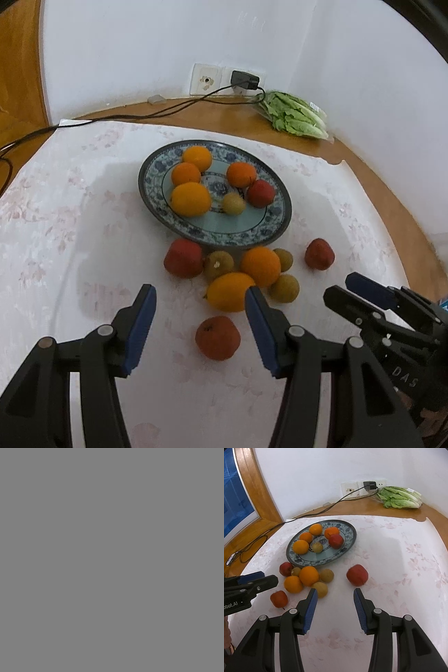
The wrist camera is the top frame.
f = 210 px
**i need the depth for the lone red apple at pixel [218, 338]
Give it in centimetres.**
12.4 cm

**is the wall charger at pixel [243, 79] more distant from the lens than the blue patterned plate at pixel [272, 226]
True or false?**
true

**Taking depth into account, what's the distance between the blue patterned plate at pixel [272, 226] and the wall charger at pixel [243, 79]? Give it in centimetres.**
43.0 cm

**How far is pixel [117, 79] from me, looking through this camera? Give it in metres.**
0.310 m

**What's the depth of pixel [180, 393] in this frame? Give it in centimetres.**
11.2 cm

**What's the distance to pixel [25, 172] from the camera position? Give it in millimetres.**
185 mm

